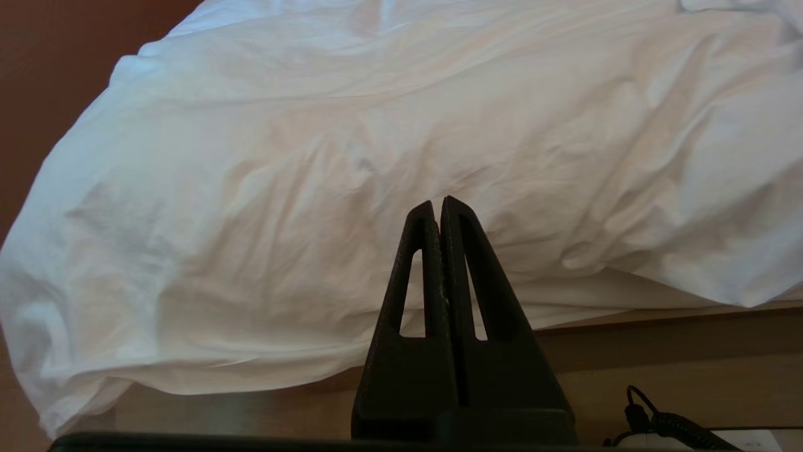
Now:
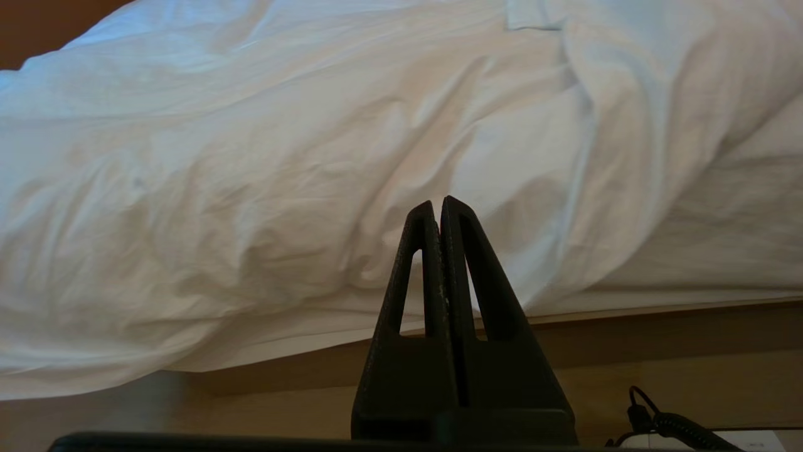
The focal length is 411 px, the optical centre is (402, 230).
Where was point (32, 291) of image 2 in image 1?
[249, 279]
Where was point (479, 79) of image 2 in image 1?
[707, 59]
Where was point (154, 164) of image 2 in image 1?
[378, 144]
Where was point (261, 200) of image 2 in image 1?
[501, 182]
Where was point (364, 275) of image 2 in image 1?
[565, 263]
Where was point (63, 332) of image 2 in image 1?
[272, 323]
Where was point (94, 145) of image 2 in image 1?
[294, 126]
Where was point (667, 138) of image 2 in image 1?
out of view
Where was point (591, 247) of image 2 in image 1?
out of view
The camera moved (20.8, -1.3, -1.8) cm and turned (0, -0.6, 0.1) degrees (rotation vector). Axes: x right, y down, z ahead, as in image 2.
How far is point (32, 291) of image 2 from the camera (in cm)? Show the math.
In image 1: (249, 279)
Lens distortion: small
With the camera's turn undone = (249, 279) rotated by (0, 0.6, -0.1) degrees = (254, 279)
Disparity in x = 254 − 32 = 222 px
Pixels from centre = 254 − 402 = -148 px
Depth = (focal length × move right − pixels from centre × move ahead) ÷ disparity = (411 × 20.8 − (-148) × (-1.8)) ÷ 222 = (8548.8 − 266.4) ÷ 222 = 8282.4 ÷ 222 = 37.3 cm
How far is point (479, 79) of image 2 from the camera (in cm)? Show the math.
In image 1: (707, 59)
Lens distortion: small
With the camera's turn undone = (707, 59) rotated by (0, 0.6, -0.1) degrees = (713, 57)
Disparity in x = 713 − 479 = 234 px
Pixels from centre = 713 − 402 = 311 px
Depth = (focal length × move right − pixels from centre × move ahead) ÷ disparity = (411 × 20.8 − 311 × (-1.8)) ÷ 234 = (8548.8 − (-559.8)) ÷ 234 = 9108.6 ÷ 234 = 38.9 cm
